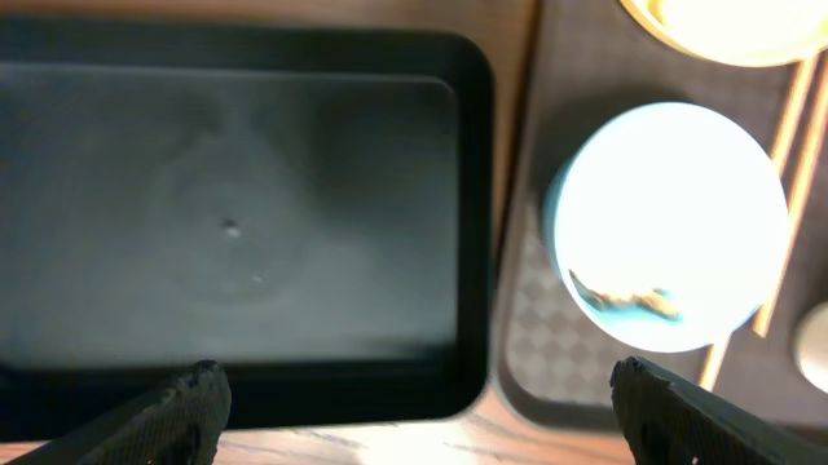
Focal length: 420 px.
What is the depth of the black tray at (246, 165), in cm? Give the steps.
Real size ~ 20.7 cm
Edges: (246, 27), (246, 426)
Size in pixels = 426 - 27 = 399 px
Distance = focal length * real size / size in pixels = 420 * 20.7 / 399 = 21.8 cm
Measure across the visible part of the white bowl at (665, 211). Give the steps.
Real size ~ 12.1 cm
Edges: (585, 312), (756, 142)
Size in pixels = sqrt((756 - 585)**2 + (312 - 142)**2) = 241 px
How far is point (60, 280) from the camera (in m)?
0.217
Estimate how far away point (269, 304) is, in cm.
23.0
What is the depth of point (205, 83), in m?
0.218
